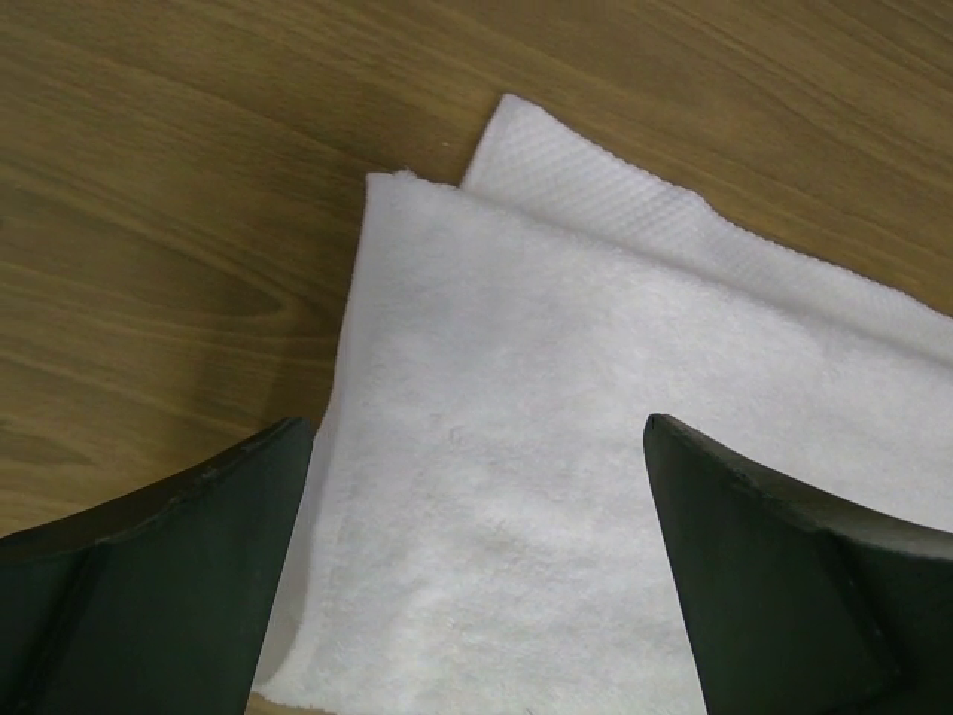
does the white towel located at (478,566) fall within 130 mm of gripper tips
Yes

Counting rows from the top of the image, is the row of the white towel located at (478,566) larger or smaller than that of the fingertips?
Larger

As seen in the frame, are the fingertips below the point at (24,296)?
Yes

